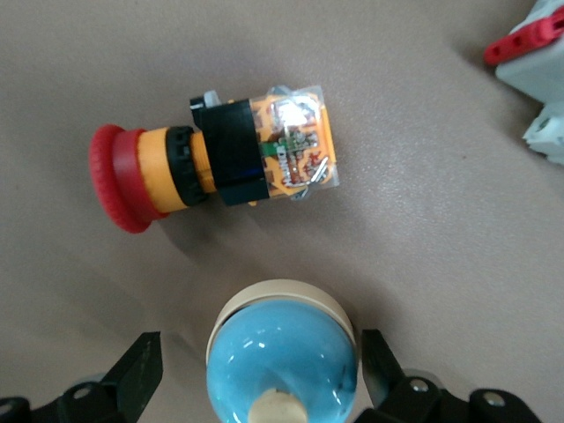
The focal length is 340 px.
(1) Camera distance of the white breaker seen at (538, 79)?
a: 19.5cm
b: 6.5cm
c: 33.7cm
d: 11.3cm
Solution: d
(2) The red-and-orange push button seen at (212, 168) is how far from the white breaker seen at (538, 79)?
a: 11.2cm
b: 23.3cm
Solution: a
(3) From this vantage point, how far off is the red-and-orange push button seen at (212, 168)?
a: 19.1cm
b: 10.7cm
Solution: b
